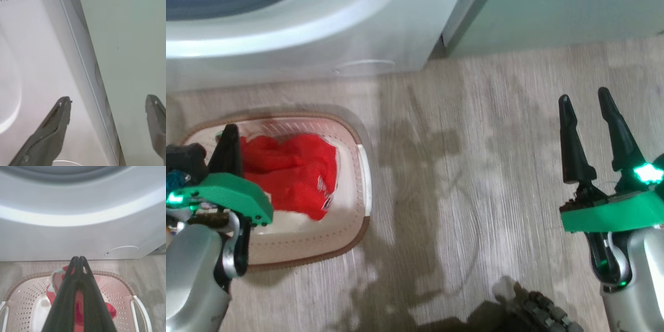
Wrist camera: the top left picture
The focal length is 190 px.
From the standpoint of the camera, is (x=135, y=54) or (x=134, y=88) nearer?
(x=135, y=54)

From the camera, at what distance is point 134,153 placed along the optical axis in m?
0.371

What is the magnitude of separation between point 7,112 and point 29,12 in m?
0.232

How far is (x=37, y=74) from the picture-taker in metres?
0.275

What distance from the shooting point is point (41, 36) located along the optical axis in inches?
9.08

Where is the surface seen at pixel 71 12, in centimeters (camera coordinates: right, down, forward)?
(-1.3, -8.6, 22.5)

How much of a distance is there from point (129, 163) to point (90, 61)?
0.264 meters

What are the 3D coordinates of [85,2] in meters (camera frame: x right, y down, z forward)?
(0.002, -0.087, 0.195)

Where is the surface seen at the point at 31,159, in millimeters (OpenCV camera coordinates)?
(-18, 27, 69)

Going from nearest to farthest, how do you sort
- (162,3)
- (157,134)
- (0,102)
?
(157,134)
(162,3)
(0,102)

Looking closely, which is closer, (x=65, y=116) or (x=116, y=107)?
(x=65, y=116)

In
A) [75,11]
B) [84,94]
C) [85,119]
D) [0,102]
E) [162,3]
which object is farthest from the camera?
[0,102]

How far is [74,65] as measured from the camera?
25.9 cm

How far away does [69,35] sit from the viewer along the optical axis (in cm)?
23.7

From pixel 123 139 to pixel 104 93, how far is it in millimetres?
109

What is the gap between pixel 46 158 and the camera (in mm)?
74

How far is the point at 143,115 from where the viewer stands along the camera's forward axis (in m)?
0.296

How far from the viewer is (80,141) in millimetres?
373

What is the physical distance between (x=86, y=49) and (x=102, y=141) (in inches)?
7.82

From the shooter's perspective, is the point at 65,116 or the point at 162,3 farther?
the point at 162,3

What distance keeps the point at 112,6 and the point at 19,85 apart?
187mm

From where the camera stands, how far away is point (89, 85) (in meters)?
0.287

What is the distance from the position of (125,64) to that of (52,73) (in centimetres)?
10.3
